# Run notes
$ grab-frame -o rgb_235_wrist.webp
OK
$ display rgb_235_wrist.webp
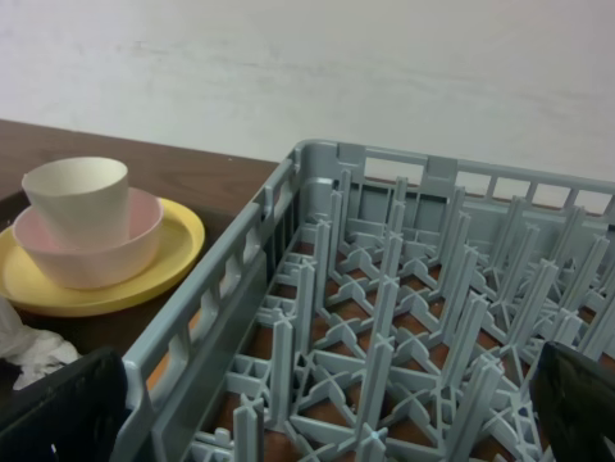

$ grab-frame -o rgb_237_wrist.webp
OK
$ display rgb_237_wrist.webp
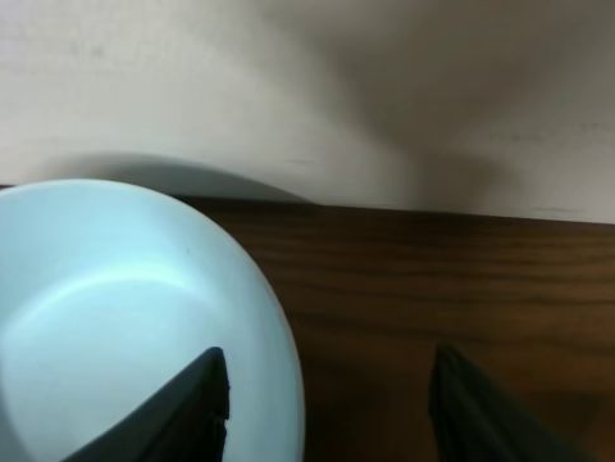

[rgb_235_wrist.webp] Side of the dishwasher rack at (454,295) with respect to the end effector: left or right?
right
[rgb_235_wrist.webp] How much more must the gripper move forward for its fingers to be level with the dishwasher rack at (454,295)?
19.3 cm
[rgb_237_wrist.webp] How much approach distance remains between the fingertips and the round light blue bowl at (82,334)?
4.1 cm
